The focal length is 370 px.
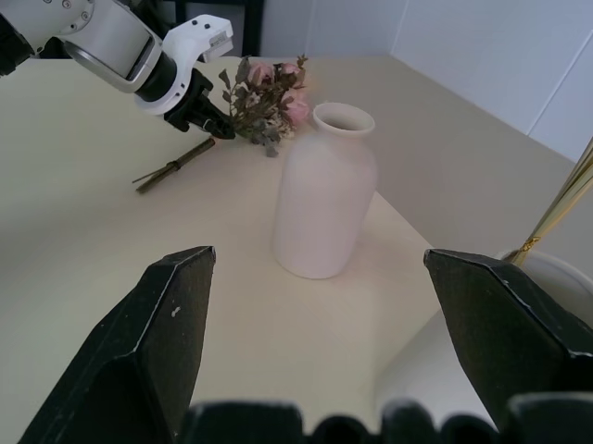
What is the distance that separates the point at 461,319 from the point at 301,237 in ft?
0.75

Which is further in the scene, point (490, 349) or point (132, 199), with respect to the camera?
point (132, 199)

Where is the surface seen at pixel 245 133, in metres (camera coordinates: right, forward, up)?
(-0.065, 0.512, 0.123)

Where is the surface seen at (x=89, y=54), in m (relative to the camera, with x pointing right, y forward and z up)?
(-0.154, 0.275, 0.128)

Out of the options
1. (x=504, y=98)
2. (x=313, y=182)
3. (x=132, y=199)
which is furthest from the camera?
(x=504, y=98)

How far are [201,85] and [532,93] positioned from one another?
0.59 metres

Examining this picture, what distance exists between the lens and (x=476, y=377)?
7.9cm

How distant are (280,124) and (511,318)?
18.72 inches

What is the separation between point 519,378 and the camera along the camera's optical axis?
6.6 centimetres

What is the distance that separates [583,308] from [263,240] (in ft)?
0.88

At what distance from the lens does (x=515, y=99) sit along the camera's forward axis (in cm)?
66.8

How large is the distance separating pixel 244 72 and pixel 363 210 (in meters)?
0.28

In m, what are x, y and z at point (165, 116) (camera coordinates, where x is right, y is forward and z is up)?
(-0.127, 0.366, 0.106)

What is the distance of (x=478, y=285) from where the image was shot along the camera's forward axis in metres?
0.08

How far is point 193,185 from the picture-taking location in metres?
0.43

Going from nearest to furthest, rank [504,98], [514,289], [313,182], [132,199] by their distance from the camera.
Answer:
[514,289]
[313,182]
[132,199]
[504,98]

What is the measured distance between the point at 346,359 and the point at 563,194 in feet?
0.64

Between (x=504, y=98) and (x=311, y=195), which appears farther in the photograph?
(x=504, y=98)

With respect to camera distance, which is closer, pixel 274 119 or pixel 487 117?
pixel 274 119

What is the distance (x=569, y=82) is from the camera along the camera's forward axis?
1.943 feet

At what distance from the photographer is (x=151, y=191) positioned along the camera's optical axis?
40.9 cm

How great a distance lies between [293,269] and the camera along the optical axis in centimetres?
33.6

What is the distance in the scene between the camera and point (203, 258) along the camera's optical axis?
0.303ft
